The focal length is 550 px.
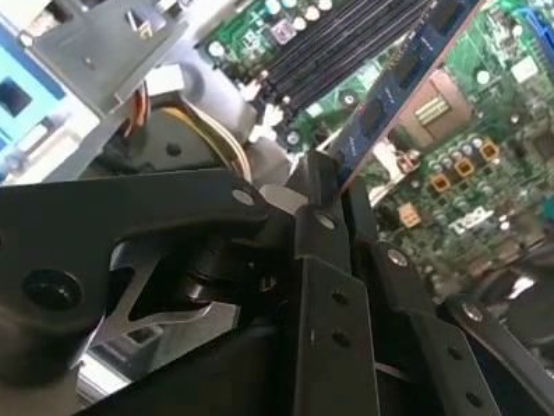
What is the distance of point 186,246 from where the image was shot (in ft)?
0.335

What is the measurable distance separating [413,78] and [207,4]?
0.702ft

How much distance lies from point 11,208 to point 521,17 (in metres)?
0.312

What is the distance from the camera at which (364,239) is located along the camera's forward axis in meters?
0.126

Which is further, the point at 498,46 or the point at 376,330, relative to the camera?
the point at 498,46

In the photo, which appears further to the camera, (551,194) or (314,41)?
(551,194)

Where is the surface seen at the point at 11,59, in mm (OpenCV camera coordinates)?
(-85, -48, 181)

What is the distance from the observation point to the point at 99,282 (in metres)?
0.075

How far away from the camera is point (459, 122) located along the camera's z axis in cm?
34.0

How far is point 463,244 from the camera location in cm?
39.0

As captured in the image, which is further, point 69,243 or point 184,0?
point 184,0

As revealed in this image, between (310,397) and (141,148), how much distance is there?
327 millimetres

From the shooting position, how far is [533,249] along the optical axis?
334 mm

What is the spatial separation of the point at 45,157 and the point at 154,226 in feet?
0.423

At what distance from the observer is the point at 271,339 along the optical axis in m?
0.085

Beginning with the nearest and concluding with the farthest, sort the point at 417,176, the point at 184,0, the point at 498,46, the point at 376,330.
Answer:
the point at 376,330 → the point at 184,0 → the point at 498,46 → the point at 417,176

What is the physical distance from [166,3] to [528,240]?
281 mm

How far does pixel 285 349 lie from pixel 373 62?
0.907 ft

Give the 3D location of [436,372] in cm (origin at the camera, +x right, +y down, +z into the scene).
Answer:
(2.4, 2.5, 8.2)

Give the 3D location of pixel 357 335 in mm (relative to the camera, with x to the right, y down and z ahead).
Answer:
(12, 19, 83)

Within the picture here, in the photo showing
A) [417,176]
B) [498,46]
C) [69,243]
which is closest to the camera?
[69,243]

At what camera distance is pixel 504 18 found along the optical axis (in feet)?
1.020

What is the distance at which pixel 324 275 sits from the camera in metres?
0.095
